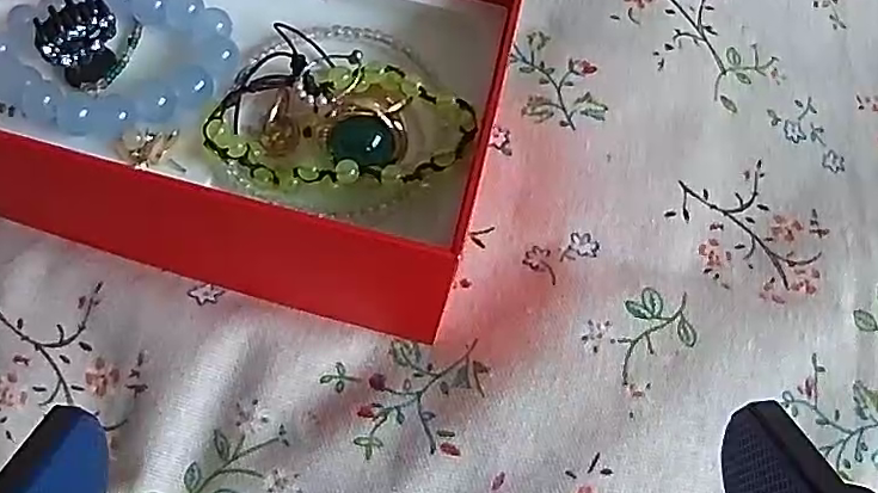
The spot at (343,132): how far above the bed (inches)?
It's 1.6 inches up.
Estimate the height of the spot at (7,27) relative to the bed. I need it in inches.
It's 1.4 inches up.
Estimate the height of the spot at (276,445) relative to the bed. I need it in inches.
Its height is 0.0 inches.
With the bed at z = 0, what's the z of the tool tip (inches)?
The drop is 2.4 inches.
